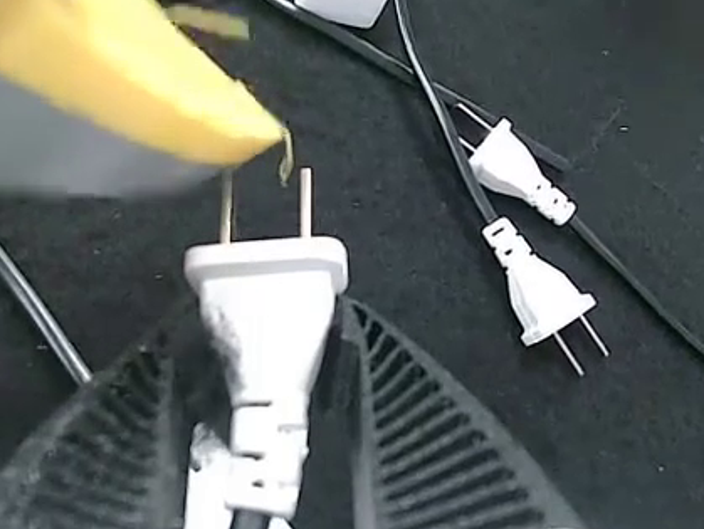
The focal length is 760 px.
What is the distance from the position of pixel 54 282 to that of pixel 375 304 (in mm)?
88

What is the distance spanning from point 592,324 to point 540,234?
0.033m

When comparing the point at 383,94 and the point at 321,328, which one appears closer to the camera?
the point at 321,328

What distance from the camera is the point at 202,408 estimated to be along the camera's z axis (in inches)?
4.24

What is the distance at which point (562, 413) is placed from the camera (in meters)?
0.232

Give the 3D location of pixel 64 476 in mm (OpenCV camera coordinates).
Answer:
(-33, 24, 88)

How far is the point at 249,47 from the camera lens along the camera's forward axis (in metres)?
0.244

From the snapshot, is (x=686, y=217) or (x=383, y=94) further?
(x=686, y=217)

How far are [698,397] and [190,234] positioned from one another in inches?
6.65

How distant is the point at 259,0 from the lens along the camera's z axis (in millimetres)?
253

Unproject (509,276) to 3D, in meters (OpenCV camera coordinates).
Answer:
(0.049, 0.004, 0.237)

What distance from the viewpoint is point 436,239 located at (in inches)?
9.46

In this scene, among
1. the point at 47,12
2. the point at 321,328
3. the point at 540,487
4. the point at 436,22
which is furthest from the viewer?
the point at 436,22

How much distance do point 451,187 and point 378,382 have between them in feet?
0.500

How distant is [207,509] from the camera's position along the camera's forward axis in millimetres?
170

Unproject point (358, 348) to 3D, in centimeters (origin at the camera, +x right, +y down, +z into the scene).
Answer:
(0.1, 1.2, 11.2)

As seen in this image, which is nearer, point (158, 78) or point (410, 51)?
point (158, 78)

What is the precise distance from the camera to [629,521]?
0.226 m

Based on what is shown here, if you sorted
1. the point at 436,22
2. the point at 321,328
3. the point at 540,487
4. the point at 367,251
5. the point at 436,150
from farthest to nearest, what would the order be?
the point at 436,22
the point at 436,150
the point at 367,251
the point at 321,328
the point at 540,487

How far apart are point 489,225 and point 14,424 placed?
145 mm

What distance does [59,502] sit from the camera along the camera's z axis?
0.084m

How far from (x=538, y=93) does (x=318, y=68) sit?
0.086 metres

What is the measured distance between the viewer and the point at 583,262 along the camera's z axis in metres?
0.258
